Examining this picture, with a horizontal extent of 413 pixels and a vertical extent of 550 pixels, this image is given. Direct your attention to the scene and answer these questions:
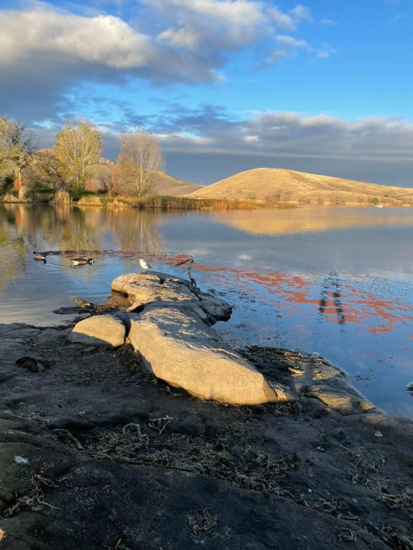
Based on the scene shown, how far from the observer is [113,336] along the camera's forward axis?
30.5 ft

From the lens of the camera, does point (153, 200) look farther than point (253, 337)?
Yes

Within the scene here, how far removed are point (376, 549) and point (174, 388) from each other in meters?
4.17

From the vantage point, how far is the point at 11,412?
18.6 feet

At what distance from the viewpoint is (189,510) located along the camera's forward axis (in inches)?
155

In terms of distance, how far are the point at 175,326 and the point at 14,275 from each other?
39.1 ft

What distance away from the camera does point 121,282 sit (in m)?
15.1

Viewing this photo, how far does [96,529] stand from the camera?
3.38m

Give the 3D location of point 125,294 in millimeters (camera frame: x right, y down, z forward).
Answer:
(-3183, 776, 15016)

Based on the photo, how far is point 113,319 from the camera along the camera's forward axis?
955 cm

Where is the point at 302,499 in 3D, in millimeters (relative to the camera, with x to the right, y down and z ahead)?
(1177, 2759, 4691)

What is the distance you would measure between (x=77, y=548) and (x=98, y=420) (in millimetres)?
2887

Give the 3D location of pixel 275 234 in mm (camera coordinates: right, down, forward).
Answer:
(6641, -3940, 36781)

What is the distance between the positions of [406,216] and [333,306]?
63683mm

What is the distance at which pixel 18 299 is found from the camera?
14.0 metres

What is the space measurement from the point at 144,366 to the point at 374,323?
8.94 metres

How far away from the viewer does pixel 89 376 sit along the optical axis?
771 cm

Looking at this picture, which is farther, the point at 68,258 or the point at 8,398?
the point at 68,258

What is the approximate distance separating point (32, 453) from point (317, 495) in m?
3.44

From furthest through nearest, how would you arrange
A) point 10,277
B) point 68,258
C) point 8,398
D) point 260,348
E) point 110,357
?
point 68,258, point 10,277, point 260,348, point 110,357, point 8,398

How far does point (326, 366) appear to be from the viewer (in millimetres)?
9461

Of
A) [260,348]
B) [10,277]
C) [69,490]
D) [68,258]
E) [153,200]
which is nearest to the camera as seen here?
[69,490]

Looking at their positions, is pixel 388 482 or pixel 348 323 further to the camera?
pixel 348 323
